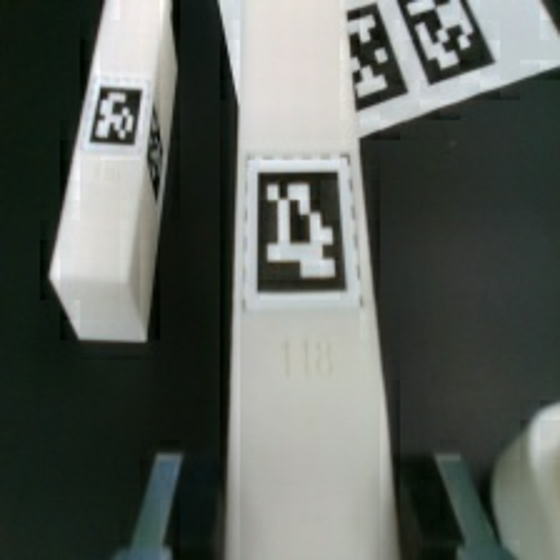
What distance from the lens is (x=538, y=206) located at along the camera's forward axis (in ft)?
0.70

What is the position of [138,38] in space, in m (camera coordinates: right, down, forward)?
(-0.072, -0.066, 0.195)

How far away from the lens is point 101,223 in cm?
16.2

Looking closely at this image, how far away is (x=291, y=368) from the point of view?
84 millimetres

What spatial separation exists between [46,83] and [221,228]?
0.12 metres

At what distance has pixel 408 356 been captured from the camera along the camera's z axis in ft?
0.60

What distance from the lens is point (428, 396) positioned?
178mm

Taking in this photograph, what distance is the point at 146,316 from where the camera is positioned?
0.588 ft

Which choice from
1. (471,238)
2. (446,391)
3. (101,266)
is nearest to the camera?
(101,266)

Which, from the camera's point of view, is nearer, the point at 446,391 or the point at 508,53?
the point at 446,391

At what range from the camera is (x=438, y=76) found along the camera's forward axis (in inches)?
9.47

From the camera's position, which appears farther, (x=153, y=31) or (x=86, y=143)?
(x=153, y=31)

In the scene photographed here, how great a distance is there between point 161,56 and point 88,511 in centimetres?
12.3

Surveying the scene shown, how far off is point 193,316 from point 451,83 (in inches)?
6.73

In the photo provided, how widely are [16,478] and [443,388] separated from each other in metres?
0.18

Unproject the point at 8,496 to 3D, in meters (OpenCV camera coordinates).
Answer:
(-0.110, 0.050, 0.158)

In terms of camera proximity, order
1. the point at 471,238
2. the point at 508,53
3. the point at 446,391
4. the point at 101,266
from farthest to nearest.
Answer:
the point at 508,53
the point at 471,238
the point at 446,391
the point at 101,266

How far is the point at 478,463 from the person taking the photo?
17.0 cm

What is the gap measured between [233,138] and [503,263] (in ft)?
0.48

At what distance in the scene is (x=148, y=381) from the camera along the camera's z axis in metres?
0.17

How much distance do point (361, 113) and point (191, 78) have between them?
0.10 meters

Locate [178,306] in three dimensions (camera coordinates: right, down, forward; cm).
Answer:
(-5.0, 0.8, 18.6)
